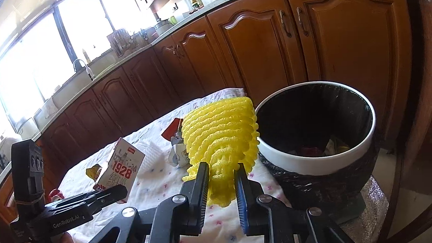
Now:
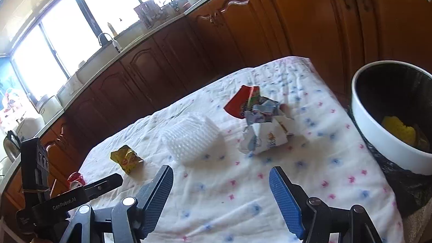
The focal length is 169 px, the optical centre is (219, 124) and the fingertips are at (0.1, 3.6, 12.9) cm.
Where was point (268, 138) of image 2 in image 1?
[184, 155]
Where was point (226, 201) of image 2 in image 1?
[160, 198]
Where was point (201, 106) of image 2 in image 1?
[154, 134]
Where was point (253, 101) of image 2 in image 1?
[179, 129]
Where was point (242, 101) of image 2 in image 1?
[174, 130]
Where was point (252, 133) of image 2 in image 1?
[173, 151]
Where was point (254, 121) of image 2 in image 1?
[175, 143]
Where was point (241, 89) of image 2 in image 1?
[174, 121]
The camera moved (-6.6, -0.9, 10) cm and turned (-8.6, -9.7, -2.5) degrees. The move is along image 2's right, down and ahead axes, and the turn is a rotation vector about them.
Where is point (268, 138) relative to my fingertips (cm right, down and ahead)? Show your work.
In image 1: (184, 155)
Lens distortion: too large to triangulate
Estimated depth: about 18.9 cm
Right of the camera: about 5.7 cm
Down from the camera: about 1.7 cm
Offset = (right, down, depth) - fingertips = (5.7, 1.7, 18.9) - (0.1, 3.6, 12.9) = (5.6, -1.9, 6.0) cm
Would closing now pinch that exact spot? no
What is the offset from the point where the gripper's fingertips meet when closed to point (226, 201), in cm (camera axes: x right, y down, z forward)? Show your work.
In image 1: (160, 198)
Lens distortion: too large to triangulate
Estimated depth: about 18.0 cm
Right of the camera: about 0.8 cm
Down from the camera: about 8.8 cm
Offset = (right, down, depth) - fingertips = (0.8, 8.8, 18.0) - (0.1, 3.6, 12.9) = (0.7, 5.2, 5.1) cm
Would closing now pinch that exact spot? no
